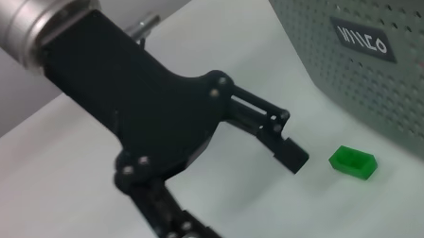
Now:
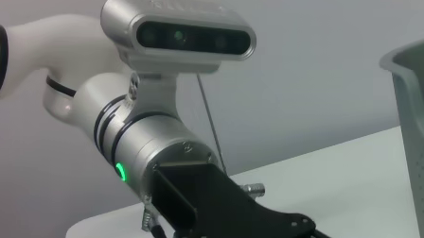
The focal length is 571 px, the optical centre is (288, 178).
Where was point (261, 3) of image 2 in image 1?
out of view
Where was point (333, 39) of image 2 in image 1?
out of view
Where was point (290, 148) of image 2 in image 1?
[165, 8]
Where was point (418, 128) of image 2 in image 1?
out of view
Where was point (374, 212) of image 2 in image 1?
[257, 44]
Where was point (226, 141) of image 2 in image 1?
hidden
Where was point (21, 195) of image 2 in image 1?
out of view
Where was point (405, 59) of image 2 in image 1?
out of view
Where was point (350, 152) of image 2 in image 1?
out of view
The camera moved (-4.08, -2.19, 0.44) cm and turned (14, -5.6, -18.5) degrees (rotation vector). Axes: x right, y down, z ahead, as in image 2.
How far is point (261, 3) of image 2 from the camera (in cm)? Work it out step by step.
Same point in image 1: out of view, so can't triangulate
Depth by eye ≈ 75.1 cm
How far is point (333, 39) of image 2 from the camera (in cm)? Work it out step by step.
Same point in image 1: out of view, so can't triangulate
Depth by eye ≈ 78.7 cm
